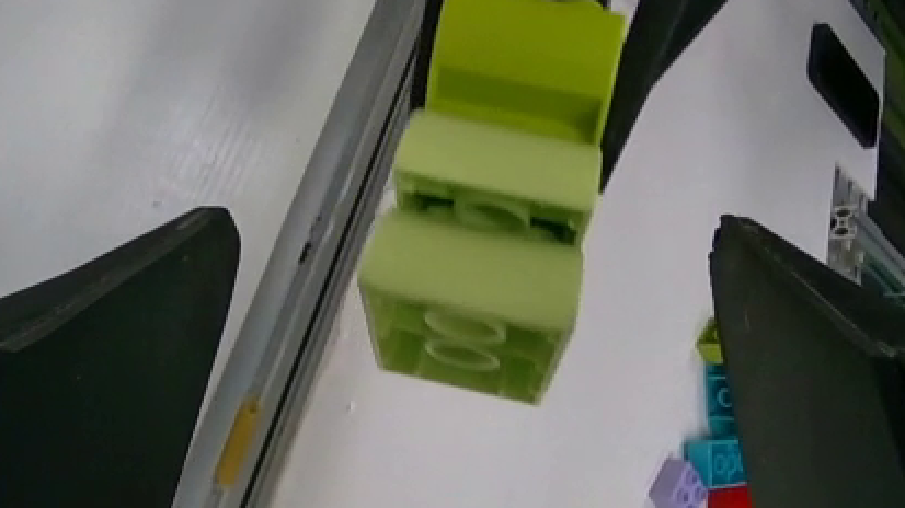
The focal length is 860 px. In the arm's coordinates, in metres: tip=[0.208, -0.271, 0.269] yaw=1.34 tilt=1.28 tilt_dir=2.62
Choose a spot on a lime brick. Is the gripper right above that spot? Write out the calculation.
Lime brick: pixel (470, 309)
Where the gripper would land: (462, 233)
Offset right in the picture ~ -0.013 m
Offset up in the picture ~ -0.014 m
Picture right, in the arm's axes = (cos(yaw), sin(yaw)) = (cos(1.34), sin(1.34)) = (0.229, 0.973)
Picture up, in the arm's axes = (-sin(yaw), cos(yaw)) = (-0.973, 0.229)
Move = offset right * picture right + offset up * picture up = -0.013 * (0.229, 0.973) + (-0.014) * (-0.973, 0.229) = (0.011, -0.016) m
New position = tip + move = (0.208, -0.271) + (0.011, -0.016) = (0.219, -0.287) m
Length of the move = sqrt(0.011**2 + (-0.016)**2) = 0.019 m
Lined up (within 0.02 m)? 0.019 < 0.02, so yes
